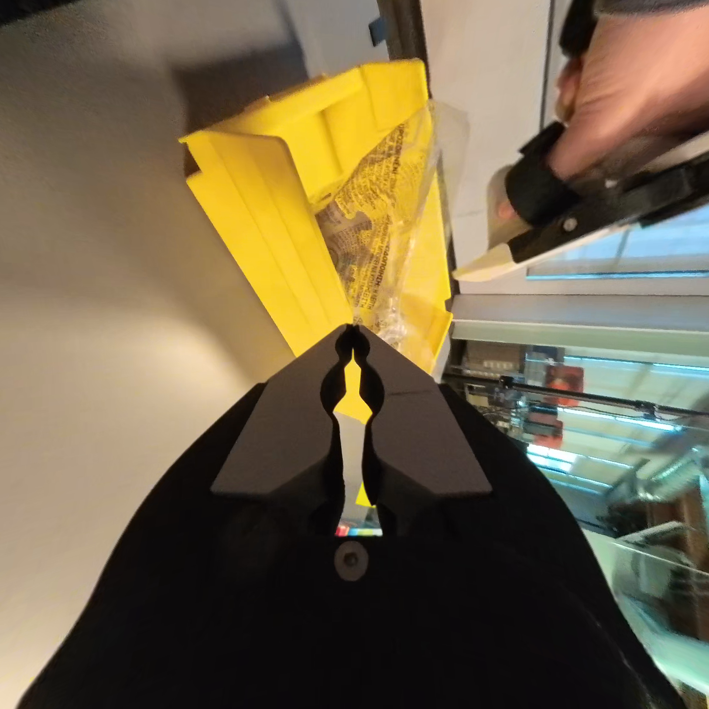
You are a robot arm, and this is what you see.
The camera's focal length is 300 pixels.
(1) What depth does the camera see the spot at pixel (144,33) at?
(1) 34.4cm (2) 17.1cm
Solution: 2
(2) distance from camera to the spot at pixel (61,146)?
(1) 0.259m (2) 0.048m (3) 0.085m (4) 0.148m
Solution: 4
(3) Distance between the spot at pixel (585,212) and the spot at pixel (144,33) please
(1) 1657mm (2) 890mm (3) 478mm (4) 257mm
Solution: 4
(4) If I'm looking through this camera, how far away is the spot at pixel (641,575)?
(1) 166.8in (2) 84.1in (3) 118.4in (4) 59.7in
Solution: 1
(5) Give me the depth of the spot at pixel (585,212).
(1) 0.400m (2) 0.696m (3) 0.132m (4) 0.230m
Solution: 3
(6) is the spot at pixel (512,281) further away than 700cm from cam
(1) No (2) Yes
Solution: 1
